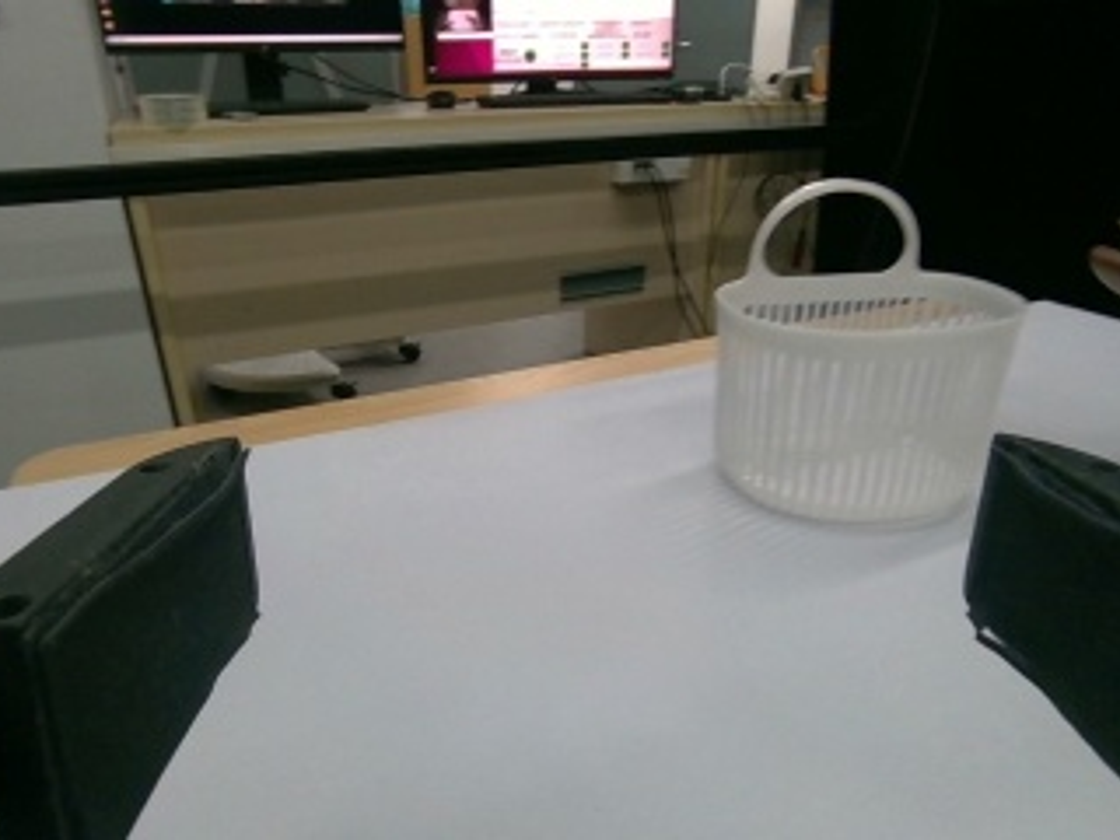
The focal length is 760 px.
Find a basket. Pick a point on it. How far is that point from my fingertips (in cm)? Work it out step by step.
Where the fingertips would meet: at (590, 470), depth ≈ 11.4 cm
Basket: at (866, 397), depth ≈ 31.8 cm
Ahead = object depth - fingertip depth = 31.8 - 11.4 = 20.4 cm
Right of the fingertips ≈ 13.3 cm
Down from the fingertips ≈ -1.7 cm
Total distance = √(ahead² + right² + down²) = √(20.4² + 13.3² + (-1.7)²) = 24.4 cm
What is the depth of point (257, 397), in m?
1.992
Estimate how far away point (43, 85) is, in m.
1.150
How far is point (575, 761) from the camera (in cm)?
23.3
